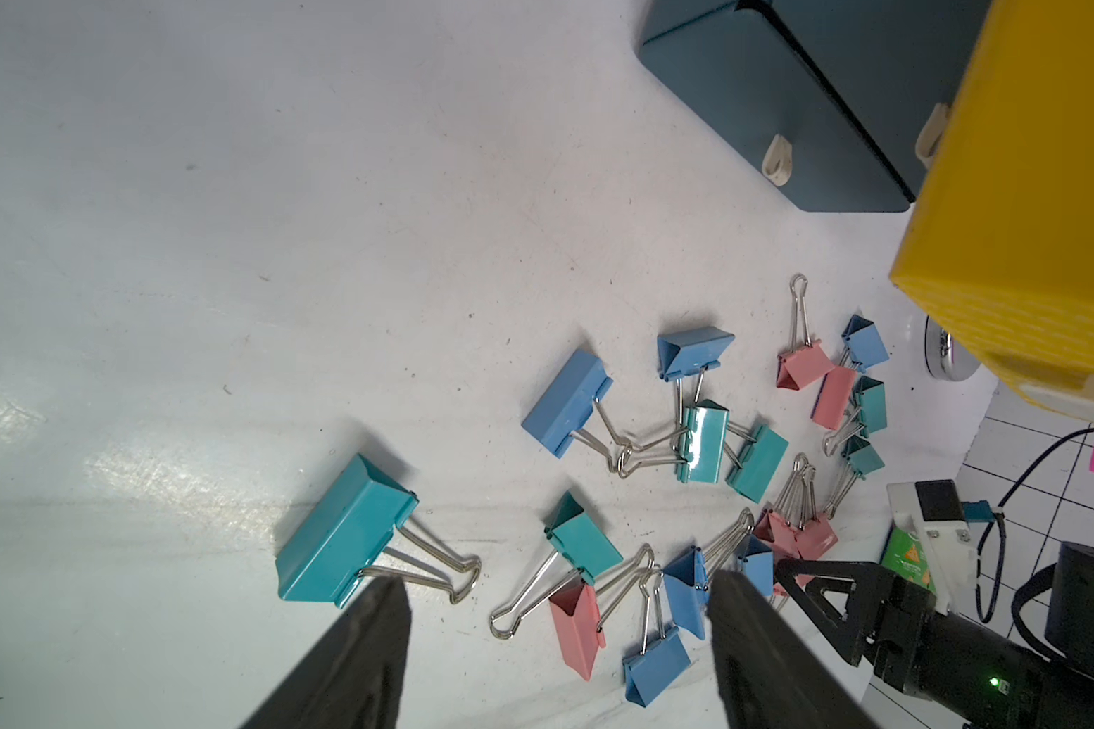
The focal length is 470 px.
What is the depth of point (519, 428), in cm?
25.3
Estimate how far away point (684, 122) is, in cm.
27.9
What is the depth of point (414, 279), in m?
0.209
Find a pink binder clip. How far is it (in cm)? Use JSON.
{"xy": [805, 364], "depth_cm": 38.0}
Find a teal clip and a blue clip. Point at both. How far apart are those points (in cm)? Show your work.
Teal clip: at (575, 537), depth ≈ 27.1 cm
Blue clip: at (561, 411), depth ≈ 24.6 cm
Gap across the image ≈ 7.2 cm
Depth gap = 27.1 - 24.6 = 2.5 cm
Distance = sqrt(gap across the image^2 + depth gap^2) = sqrt(7.2^2 + 2.5^2) = 7.6 cm
